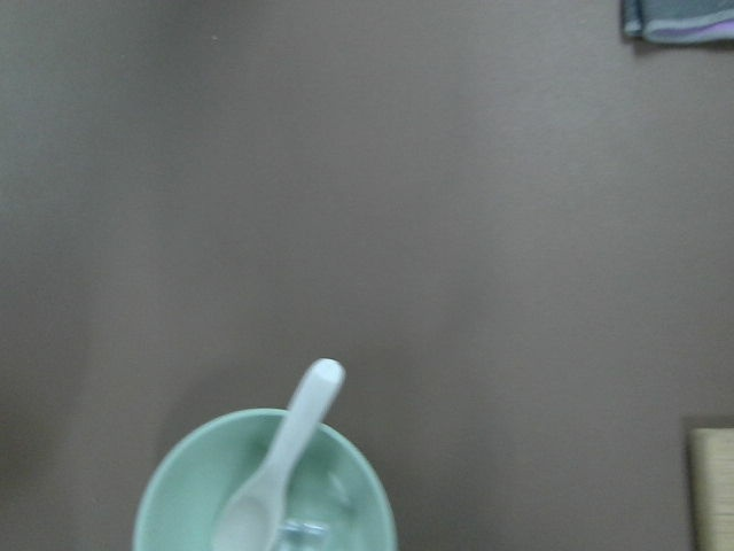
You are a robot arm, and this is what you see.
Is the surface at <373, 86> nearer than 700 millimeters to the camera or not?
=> Yes
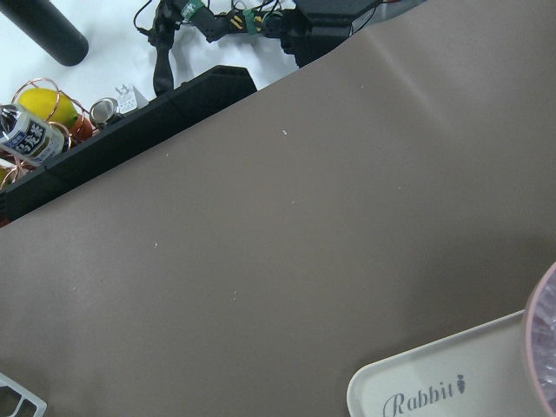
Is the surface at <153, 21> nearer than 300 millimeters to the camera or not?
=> No
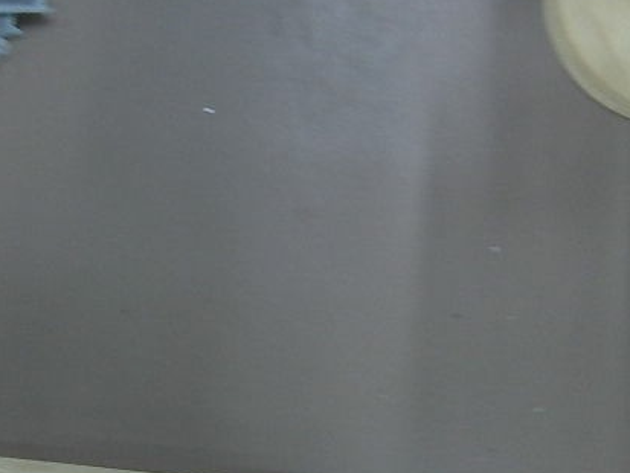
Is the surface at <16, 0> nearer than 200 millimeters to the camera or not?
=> No
